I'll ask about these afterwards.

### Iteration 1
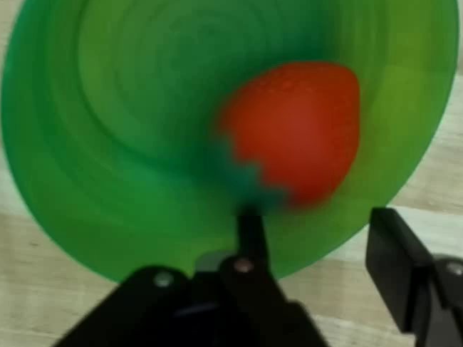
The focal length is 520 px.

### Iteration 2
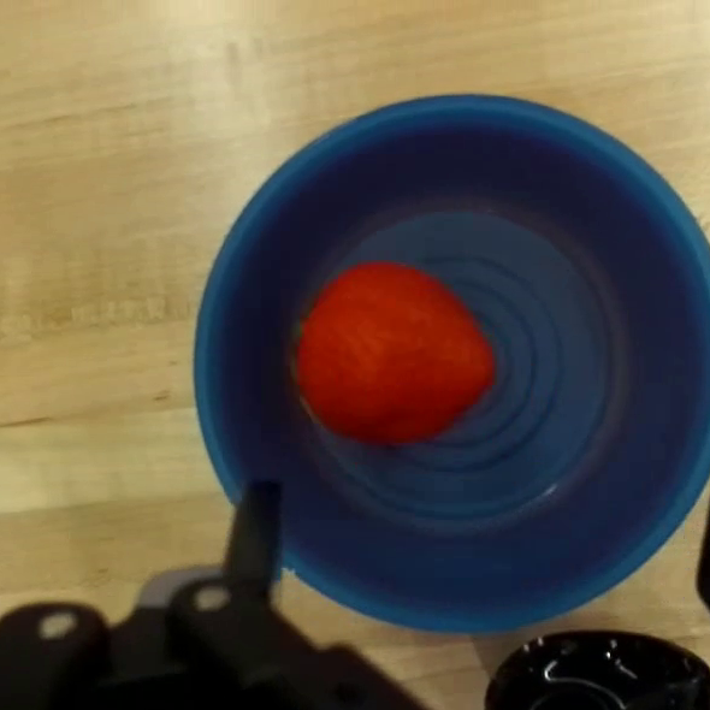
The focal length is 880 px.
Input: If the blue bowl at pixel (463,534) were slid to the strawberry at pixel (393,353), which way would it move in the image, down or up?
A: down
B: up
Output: B
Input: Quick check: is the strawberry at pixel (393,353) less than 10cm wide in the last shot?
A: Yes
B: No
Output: A
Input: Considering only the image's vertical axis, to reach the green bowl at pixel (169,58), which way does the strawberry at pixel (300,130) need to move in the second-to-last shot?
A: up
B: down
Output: A
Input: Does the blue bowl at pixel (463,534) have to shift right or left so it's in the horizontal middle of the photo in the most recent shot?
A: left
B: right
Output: A
